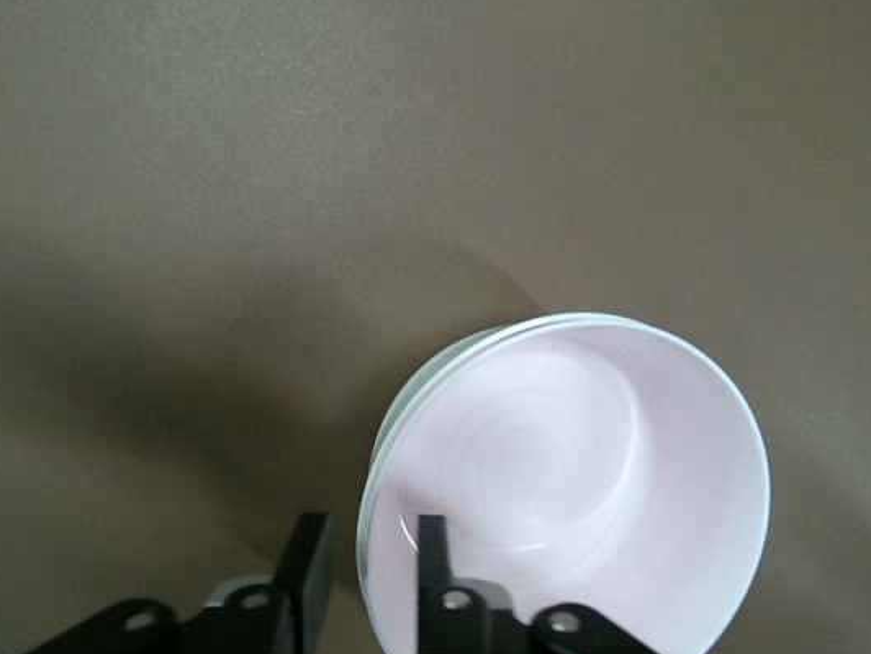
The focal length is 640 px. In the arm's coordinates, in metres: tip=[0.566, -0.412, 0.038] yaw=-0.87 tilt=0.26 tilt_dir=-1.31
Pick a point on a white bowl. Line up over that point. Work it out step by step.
White bowl: at (385, 453)
Going straight down, the gripper lands at: (372, 552)
Error right in the image ≈ 0.004 m
Error up in the image ≈ 0.028 m
Image right, in the arm's axes = (cos(yaw), sin(yaw)) = (cos(-0.87), sin(-0.87)) = (0.645, -0.764)
Image up, in the arm's axes = (-sin(yaw), cos(yaw)) = (0.764, 0.645)
Move = error right × image right + error up × image up = 0.004 × (0.645, -0.764) + 0.028 × (0.764, 0.645) = (0.024, 0.015) m
Target = tip + move = (0.566, -0.412) + (0.024, 0.015) = (0.590, -0.397) m
Length of the move = √(0.024² + 0.015²) = 0.028 m
Lined up before the move (within 0.02 m)? 0.028 ≥ 0.02, so no
